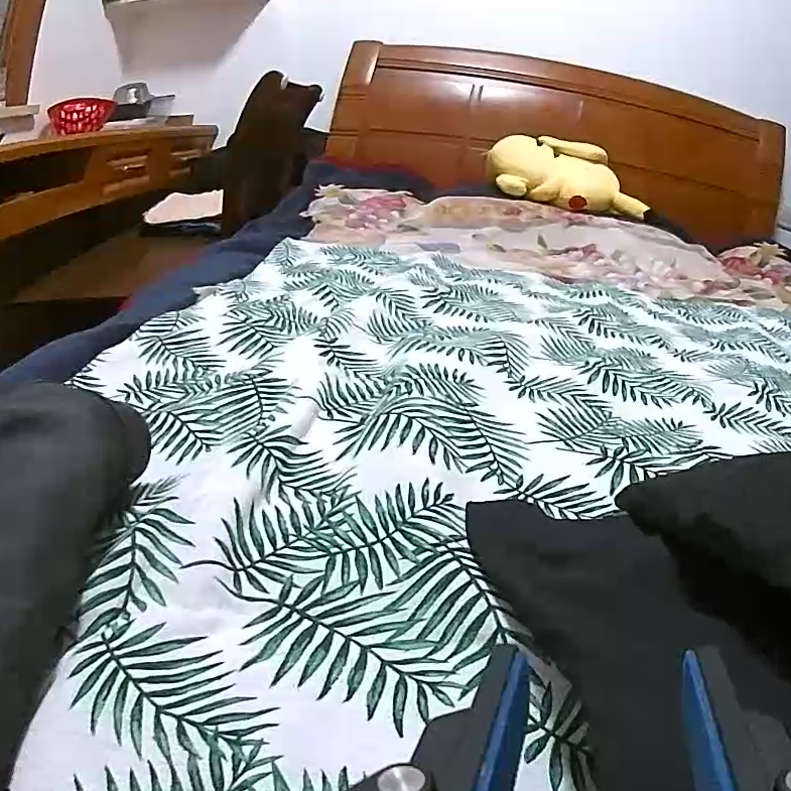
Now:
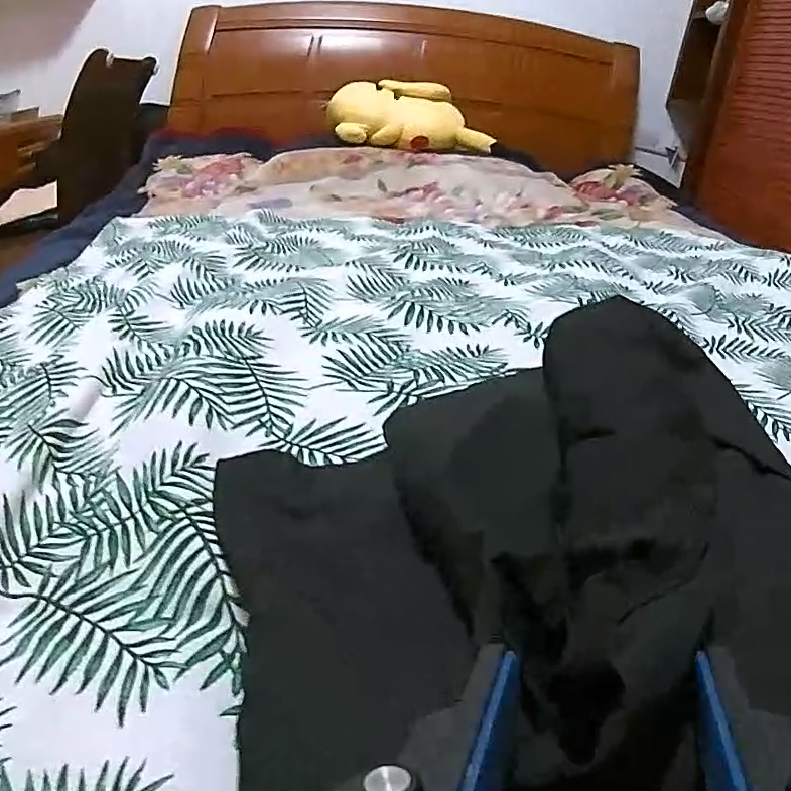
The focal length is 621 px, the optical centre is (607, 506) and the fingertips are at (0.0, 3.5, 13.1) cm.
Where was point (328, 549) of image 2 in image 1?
[593, 595]
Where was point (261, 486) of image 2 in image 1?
[514, 531]
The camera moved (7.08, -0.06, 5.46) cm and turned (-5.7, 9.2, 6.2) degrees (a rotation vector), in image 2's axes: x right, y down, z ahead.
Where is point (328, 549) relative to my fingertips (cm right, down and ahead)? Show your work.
Match in image 1: (593, 595)
Lens distortion: too large to triangulate
Estimated depth ≈ 24.3 cm
Right of the camera ≈ -11.8 cm
Down from the camera ≈ 1.8 cm
From the fingertips = (right, down, depth) - fingertips = (-11.8, 1.8, 24.3) - (0.0, 3.5, 13.1) = (-11.8, -1.7, 11.2) cm
Between the fingers? no
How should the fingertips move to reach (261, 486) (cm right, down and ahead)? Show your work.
Match in image 1: (514, 531)
Lens distortion: too large to triangulate
Estimated depth ≈ 27.8 cm
Right of the camera ≈ -17.5 cm
Down from the camera ≈ -1.0 cm
From the fingertips = (right, down, depth) - fingertips = (-17.5, -1.0, 27.8) - (0.0, 3.5, 13.1) = (-17.5, -4.5, 14.7) cm
Between the fingers? no
